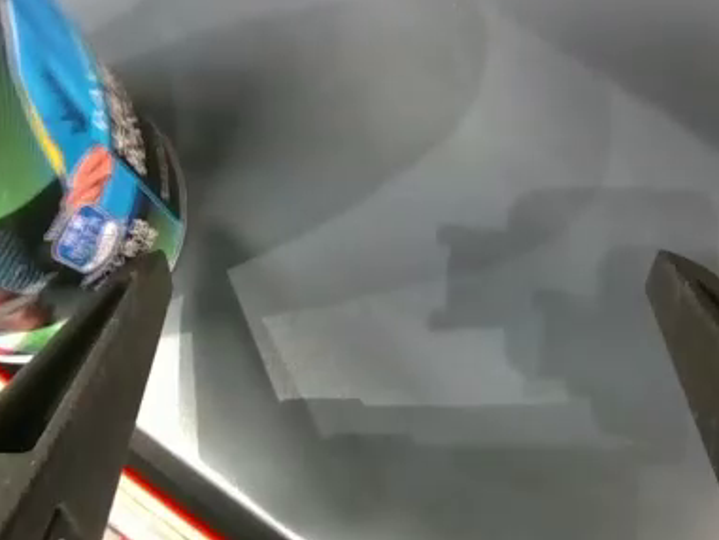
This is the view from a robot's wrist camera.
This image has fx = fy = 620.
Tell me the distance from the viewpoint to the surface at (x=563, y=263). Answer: 15.3 centimeters.
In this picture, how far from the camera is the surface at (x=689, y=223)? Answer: 15.7 centimeters.
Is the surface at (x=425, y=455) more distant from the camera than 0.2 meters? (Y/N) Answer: N.
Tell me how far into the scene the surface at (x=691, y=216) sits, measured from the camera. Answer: 15.8 centimeters.
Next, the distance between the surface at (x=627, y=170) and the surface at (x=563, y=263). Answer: 3.1 centimeters.
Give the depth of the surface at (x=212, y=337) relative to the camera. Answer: 14.5 centimeters.
